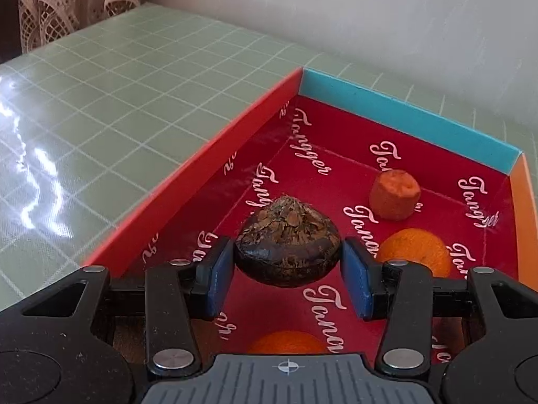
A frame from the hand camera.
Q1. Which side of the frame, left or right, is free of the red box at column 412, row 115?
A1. Left.

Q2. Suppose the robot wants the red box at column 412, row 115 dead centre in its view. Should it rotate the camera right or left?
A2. Right.

